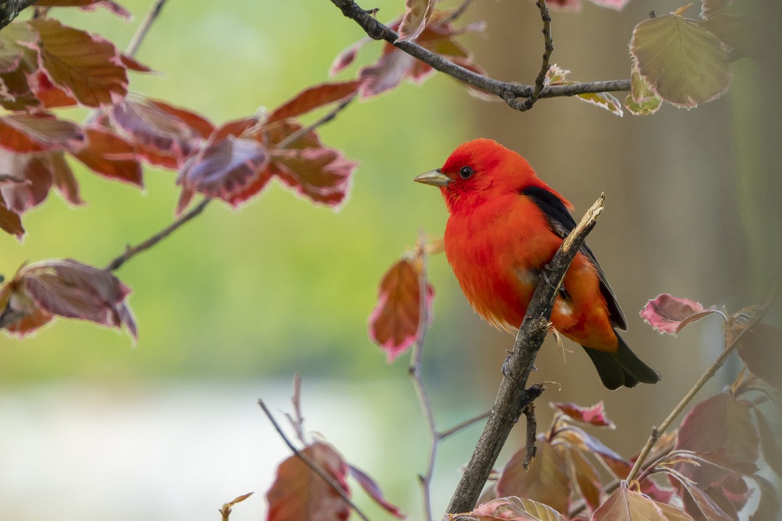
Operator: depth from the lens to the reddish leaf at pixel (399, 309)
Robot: Estimated at 632 mm.
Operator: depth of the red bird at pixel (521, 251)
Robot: Estimated at 576 mm.
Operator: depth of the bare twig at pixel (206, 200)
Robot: Estimated at 582 mm.
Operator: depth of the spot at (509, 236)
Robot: Estimated at 584 mm.
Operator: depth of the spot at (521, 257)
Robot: Estimated at 576 mm.
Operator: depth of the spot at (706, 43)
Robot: Estimated at 435 mm.
